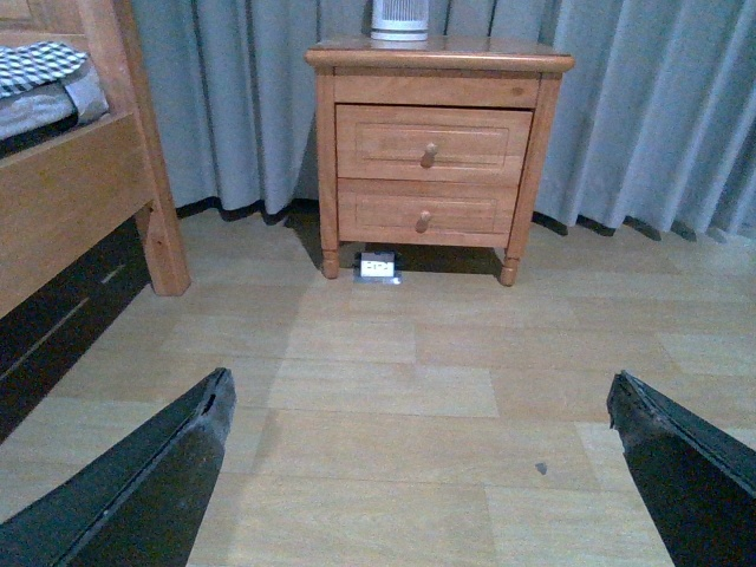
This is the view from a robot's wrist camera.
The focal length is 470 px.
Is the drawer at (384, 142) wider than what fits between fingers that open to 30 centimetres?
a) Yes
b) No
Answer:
b)
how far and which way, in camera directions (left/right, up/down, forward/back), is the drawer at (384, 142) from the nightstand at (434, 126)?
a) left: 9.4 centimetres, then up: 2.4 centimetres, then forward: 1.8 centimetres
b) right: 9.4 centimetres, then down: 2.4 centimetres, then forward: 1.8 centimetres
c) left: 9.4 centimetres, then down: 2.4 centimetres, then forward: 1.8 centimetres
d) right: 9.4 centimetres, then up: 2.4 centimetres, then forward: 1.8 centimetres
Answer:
c)
